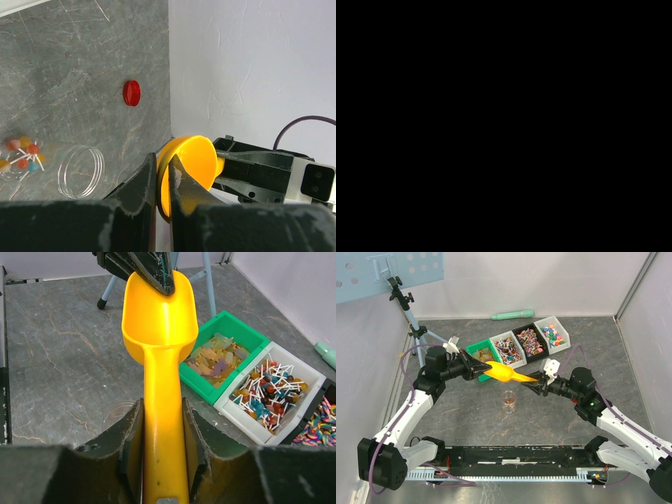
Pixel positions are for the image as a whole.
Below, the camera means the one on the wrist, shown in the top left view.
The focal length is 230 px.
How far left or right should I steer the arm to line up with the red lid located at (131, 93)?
left 7.9 cm
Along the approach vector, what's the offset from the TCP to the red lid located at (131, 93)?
33.2 cm
